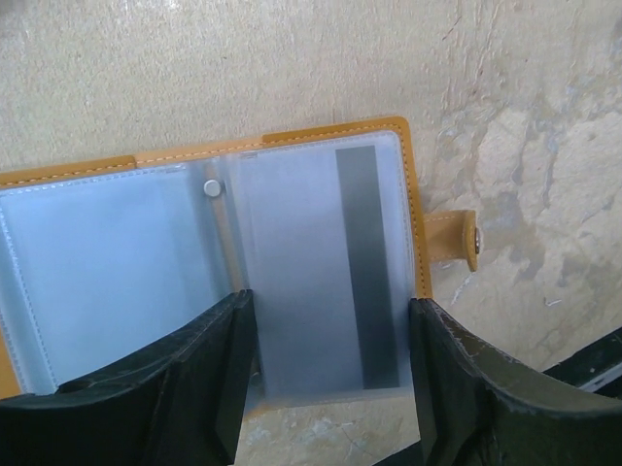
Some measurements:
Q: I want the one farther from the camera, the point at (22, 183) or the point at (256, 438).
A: The point at (256, 438).
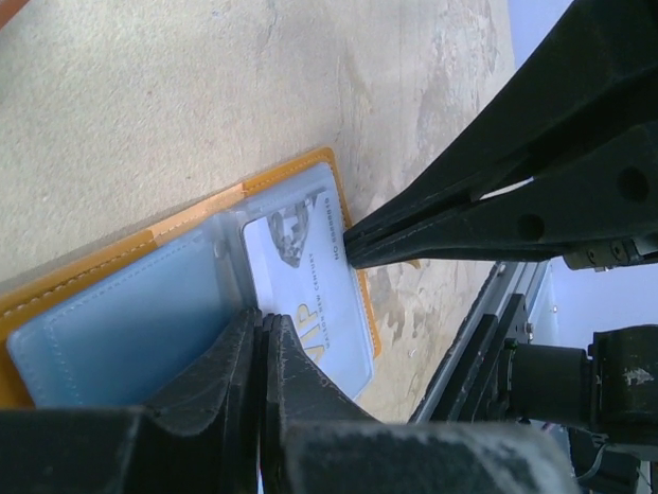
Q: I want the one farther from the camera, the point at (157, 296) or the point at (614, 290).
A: The point at (614, 290).
